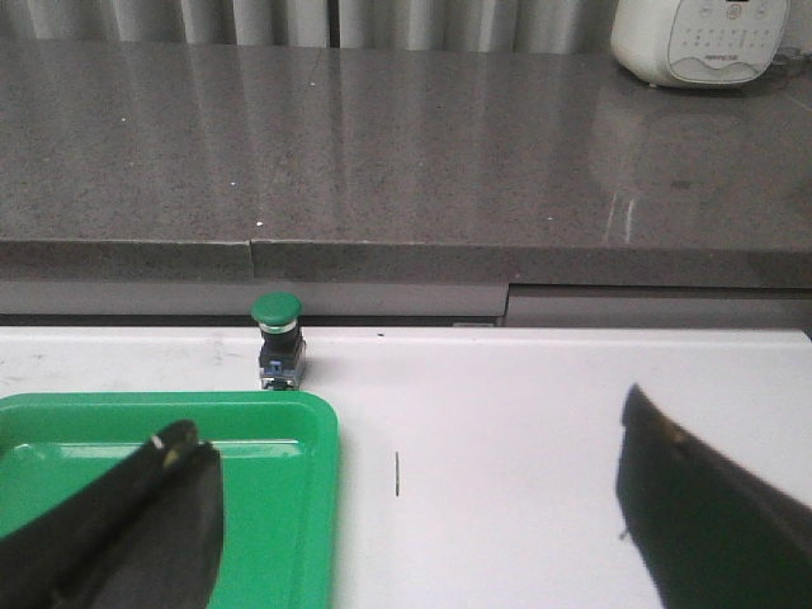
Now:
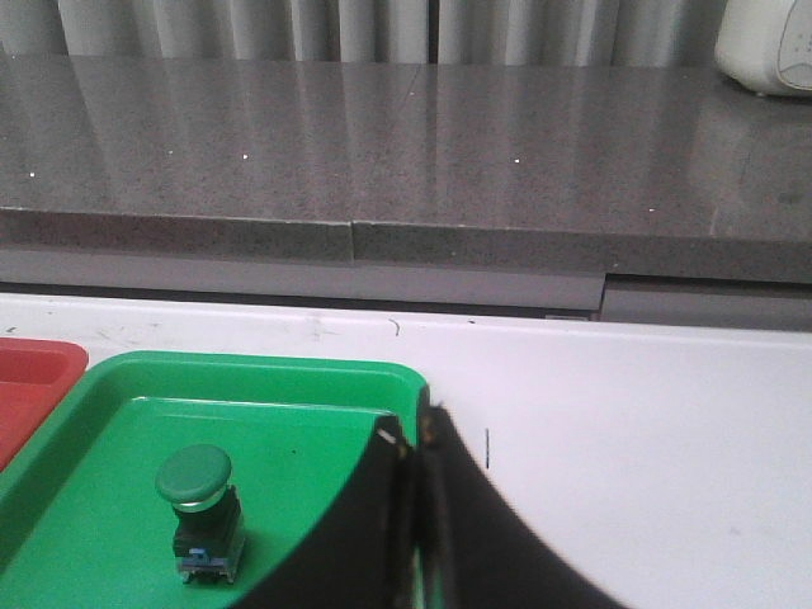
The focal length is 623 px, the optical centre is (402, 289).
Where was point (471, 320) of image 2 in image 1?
[380, 332]
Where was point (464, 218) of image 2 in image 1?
[368, 233]
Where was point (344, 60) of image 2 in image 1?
[240, 42]
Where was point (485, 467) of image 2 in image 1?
[395, 496]
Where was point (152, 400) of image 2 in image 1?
[40, 447]
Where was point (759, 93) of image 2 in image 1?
[651, 84]
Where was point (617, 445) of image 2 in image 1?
[521, 461]
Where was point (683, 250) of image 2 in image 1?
[580, 260]
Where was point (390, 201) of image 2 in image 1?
[291, 214]
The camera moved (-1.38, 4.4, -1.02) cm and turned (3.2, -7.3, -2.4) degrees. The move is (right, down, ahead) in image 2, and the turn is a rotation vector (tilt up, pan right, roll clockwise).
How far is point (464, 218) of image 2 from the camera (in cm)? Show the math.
In image 1: (368, 233)
Lens distortion: small
With the camera's turn undone = (368, 233) rotated by (-3.2, 7.3, 2.4) degrees = (449, 268)
Shift in y = 268 - 218 = 50 px
Pixels from centre = 268 - 289 = -21 px
Depth = (focal length * move down - pixels from centre * move ahead) / shift = (623 * 4.4 - (-21) * (-1.02)) / 50 = (2741.2 - 21.42) / 50 = 2719.78 / 50 = 54.4 cm
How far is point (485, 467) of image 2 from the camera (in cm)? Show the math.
In image 1: (395, 496)
Lens distortion: small
With the camera's turn undone = (395, 496) rotated by (-3.2, 7.3, 2.4) degrees = (466, 538)
Shift in y = 538 - 467 = 71 px
Pixels from centre = 538 - 289 = 249 px
Depth = (focal length * move down - pixels from centre * move ahead) / shift = (623 * 4.4 - 249 * (-1.02)) / 71 = (2741.2 - (-253.98)) / 71 = 2995.18 / 71 = 42.2 cm
